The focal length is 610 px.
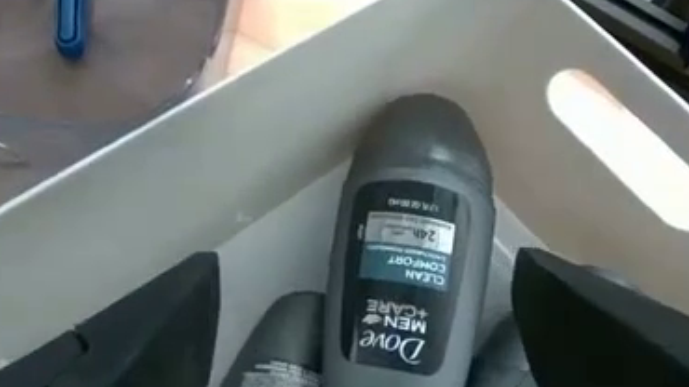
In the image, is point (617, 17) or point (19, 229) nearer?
point (19, 229)

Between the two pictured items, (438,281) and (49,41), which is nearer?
(438,281)

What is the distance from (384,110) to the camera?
198mm

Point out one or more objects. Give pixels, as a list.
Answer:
- light grey bin [606, 92]

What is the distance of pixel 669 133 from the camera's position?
6.36 inches

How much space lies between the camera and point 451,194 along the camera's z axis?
6.82 inches

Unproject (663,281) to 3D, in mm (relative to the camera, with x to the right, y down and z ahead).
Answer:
(89, 25, 174)

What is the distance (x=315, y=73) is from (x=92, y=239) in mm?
69

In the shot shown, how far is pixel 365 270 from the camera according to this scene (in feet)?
0.534

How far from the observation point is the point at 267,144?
0.169 m

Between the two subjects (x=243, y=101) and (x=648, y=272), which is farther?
(x=648, y=272)

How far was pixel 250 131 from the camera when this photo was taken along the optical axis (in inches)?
6.18

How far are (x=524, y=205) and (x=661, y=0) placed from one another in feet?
0.493

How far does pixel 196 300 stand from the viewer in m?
0.088

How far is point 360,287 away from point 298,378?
28 millimetres

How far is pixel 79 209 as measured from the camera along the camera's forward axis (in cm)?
13.0

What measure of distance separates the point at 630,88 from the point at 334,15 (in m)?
0.130

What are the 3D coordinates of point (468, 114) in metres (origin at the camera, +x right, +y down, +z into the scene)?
(0.041, -0.026, 0.203)
